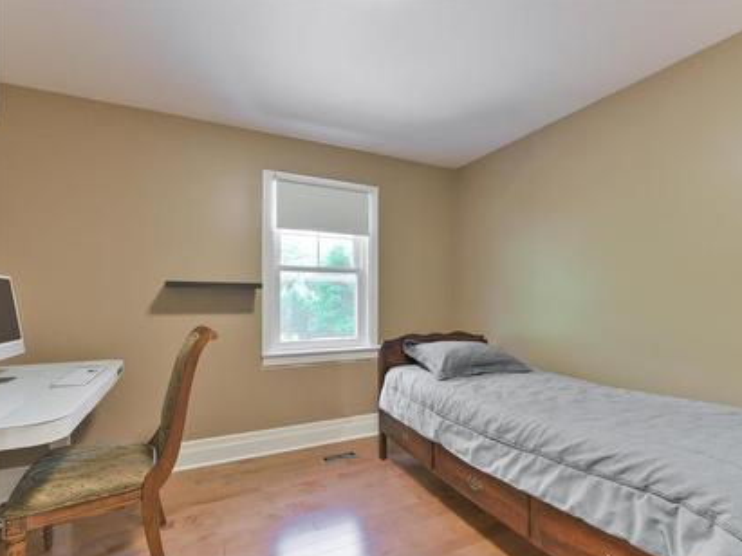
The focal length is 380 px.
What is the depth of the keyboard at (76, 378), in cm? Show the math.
Opposite edges: (50, 385), (102, 368)
Real size ≈ 25.3 cm
Apparent size = √((102 − 50)² + (385 − 368)²) = 55 px
Distance = focal length × real size ÷ apparent size = 380 × 25.3 ÷ 55 = 174.8 cm
